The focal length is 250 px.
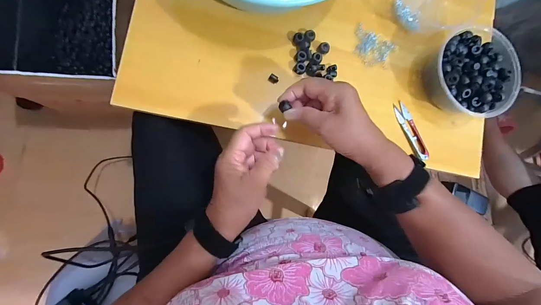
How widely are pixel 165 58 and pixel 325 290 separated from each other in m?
0.353

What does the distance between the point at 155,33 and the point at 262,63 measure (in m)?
0.158

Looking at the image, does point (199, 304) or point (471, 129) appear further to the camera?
point (471, 129)

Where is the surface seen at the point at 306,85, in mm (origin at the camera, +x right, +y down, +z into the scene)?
(44, -82, 305)

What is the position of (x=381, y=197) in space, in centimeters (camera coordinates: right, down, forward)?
(13.6, 5.5, 30.6)

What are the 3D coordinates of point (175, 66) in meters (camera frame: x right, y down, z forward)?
(-0.137, -0.124, 0.361)

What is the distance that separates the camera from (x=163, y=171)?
40.5 centimetres

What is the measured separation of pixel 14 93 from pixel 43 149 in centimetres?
19.6

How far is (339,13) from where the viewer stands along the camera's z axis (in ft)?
1.356

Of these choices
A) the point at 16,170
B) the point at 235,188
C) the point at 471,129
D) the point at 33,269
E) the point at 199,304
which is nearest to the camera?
the point at 199,304

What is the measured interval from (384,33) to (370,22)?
0.030 m

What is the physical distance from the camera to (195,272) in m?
0.266

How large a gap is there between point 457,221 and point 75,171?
3.321 ft

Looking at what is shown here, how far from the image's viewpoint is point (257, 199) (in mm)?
287

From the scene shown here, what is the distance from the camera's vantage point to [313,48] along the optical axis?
0.397m

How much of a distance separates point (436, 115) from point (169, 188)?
45.9cm

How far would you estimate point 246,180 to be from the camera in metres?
0.285

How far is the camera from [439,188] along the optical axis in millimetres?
281

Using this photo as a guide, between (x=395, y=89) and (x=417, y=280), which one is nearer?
(x=417, y=280)

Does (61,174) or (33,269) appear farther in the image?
(33,269)

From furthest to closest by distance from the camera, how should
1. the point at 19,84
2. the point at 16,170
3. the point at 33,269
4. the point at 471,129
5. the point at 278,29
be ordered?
1. the point at 33,269
2. the point at 16,170
3. the point at 19,84
4. the point at 471,129
5. the point at 278,29

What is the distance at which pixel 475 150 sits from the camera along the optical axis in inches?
17.27

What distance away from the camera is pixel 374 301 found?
0.199 m
